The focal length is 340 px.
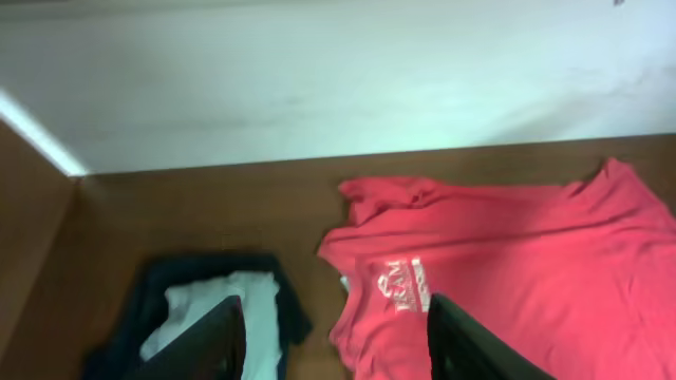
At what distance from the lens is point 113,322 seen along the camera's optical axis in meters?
0.595

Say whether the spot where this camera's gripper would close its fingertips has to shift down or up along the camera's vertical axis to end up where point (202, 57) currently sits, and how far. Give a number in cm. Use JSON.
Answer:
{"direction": "up", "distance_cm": 25.6}

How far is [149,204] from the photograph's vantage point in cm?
73.6

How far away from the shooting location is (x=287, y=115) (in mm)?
687

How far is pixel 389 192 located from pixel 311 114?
0.757 ft

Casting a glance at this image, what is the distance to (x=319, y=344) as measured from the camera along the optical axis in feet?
1.865

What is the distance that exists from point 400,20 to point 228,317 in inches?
22.28

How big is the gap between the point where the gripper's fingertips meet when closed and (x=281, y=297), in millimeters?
513

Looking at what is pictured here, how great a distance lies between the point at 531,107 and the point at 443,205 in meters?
0.280

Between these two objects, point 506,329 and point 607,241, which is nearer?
point 506,329

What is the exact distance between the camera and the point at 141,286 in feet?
1.929

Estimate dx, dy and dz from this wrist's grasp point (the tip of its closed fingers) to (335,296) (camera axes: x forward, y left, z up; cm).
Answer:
(51.9, 0.7, -15.5)

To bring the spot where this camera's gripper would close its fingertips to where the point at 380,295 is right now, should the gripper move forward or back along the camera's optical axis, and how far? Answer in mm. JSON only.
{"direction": "forward", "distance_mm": 516}

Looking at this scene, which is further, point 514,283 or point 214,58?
point 514,283

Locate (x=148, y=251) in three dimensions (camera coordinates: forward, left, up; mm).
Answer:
(671, 377, -120)

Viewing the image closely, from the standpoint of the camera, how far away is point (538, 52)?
60.7cm

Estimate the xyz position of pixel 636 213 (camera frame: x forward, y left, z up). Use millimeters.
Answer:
(688, -602, -46)

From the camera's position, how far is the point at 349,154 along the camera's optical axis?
797 millimetres

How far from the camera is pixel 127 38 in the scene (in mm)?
533

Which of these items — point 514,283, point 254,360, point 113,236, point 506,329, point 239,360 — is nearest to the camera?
point 239,360

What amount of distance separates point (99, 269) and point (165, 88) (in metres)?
0.369

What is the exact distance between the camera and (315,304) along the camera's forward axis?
60.7 centimetres

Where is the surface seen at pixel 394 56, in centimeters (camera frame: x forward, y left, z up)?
(59.4, -9.5, 23.4)

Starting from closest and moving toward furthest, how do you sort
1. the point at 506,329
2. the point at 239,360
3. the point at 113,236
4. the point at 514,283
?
the point at 239,360
the point at 506,329
the point at 514,283
the point at 113,236

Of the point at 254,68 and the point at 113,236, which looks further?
the point at 113,236

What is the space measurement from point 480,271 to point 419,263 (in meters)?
0.110

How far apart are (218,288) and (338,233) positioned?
0.251 metres
